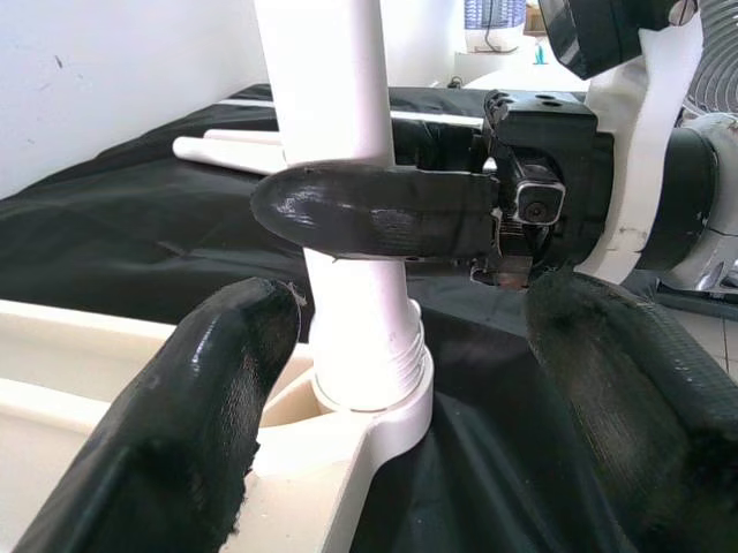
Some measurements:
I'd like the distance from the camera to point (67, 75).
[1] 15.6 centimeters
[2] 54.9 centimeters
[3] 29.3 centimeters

[2] 54.9 centimeters

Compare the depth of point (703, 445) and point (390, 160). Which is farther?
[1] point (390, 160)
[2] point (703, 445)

[1] point (390, 160)

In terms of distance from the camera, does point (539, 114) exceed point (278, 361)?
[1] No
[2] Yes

[2] Yes

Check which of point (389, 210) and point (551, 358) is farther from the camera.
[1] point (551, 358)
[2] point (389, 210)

[2] point (389, 210)

